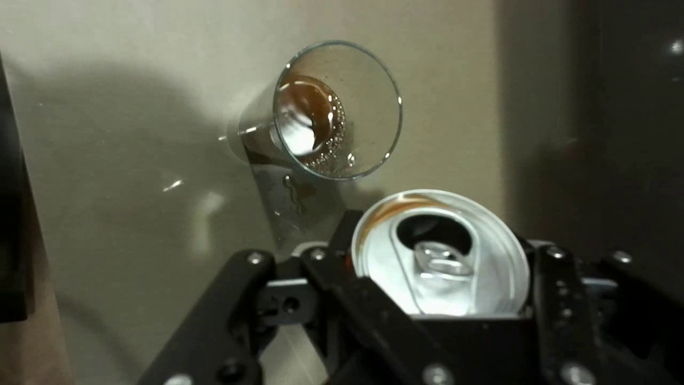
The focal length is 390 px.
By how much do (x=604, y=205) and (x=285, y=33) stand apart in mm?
469

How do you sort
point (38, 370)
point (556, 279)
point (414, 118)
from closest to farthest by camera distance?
point (556, 279) → point (414, 118) → point (38, 370)

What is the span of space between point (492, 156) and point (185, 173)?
32.7 centimetres

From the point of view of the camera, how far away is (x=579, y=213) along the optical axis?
511 mm

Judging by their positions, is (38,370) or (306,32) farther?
(38,370)

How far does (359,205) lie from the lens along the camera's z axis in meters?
0.389

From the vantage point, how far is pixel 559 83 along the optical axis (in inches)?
18.79

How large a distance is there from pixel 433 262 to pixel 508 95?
1.212ft

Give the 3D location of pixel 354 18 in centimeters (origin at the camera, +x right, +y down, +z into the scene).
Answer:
(0.9, -16.4, 36.8)

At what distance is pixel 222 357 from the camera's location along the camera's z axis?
80 millimetres

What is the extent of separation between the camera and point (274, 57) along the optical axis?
0.344 metres

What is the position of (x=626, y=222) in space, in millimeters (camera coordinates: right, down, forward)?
(371, 38, 517)

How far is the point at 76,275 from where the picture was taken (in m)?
0.301

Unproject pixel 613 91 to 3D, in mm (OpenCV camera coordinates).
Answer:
(344, -130, 502)

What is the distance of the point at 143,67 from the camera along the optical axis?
12.03 inches

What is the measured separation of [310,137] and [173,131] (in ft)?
0.362

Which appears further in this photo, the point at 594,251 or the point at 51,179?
the point at 594,251

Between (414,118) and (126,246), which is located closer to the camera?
(126,246)

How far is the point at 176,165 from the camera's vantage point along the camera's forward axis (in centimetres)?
32.1

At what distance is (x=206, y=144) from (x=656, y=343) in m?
0.310

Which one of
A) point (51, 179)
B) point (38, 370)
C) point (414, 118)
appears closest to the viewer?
point (51, 179)

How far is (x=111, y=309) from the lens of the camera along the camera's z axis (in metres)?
0.313

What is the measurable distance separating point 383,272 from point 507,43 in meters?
0.396
